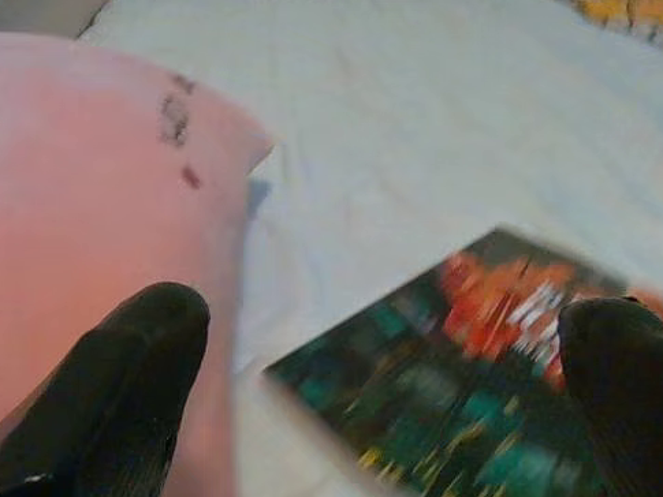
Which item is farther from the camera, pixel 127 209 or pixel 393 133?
pixel 393 133

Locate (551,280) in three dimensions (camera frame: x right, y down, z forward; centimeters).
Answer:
(13.7, 2.0, 33.8)

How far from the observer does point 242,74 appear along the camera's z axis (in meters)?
0.594

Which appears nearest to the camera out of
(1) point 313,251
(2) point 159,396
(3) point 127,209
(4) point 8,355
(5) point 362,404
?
(2) point 159,396

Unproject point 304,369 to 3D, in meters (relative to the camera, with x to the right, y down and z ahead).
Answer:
(-0.013, 0.060, 0.272)

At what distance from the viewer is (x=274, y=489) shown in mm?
221

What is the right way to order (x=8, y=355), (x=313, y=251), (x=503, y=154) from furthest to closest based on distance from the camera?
(x=503, y=154) > (x=313, y=251) > (x=8, y=355)

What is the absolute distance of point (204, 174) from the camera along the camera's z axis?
0.232m

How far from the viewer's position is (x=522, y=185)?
0.441 meters

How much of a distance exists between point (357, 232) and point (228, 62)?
1.130ft

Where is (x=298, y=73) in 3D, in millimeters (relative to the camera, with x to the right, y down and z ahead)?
(-35, -191, 605)

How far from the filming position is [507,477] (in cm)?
23.1

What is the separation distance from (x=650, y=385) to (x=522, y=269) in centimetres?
28.4

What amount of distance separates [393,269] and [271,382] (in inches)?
4.56

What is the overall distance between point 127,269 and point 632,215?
381 millimetres

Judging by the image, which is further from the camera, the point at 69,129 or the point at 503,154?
the point at 503,154

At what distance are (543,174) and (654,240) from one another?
105 mm

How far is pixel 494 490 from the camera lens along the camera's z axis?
0.226 meters

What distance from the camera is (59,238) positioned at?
0.165 m

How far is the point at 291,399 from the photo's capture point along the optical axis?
256 millimetres

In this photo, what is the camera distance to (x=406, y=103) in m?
0.558

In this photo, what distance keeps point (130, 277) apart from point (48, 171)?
1.96 inches

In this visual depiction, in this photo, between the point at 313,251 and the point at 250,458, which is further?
the point at 313,251
